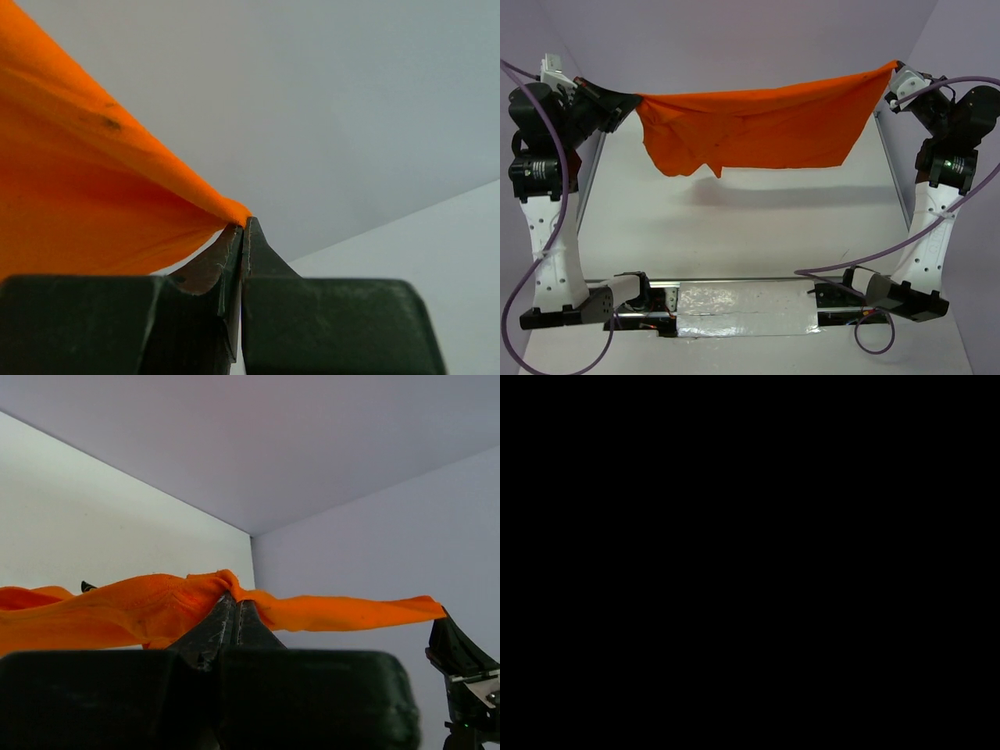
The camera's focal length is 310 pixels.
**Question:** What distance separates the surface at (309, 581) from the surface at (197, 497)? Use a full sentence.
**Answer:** distance from the surface at (309, 581) to the surface at (197, 497) is roughly 449 mm

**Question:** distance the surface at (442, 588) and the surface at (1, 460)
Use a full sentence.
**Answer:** The actual distance between the surface at (442, 588) and the surface at (1, 460) is close to 1002 mm.

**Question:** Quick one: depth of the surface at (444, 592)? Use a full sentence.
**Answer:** The distance between the lens and the surface at (444, 592) is 792 mm.

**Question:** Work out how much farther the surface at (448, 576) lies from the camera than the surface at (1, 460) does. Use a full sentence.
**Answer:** Relative to the camera, the surface at (448, 576) is deeper than the surface at (1, 460) by 269 mm.

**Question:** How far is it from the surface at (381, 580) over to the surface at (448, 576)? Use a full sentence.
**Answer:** The real-world distance between the surface at (381, 580) and the surface at (448, 576) is approximately 167 mm.

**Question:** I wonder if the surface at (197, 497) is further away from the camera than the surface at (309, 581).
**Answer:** No

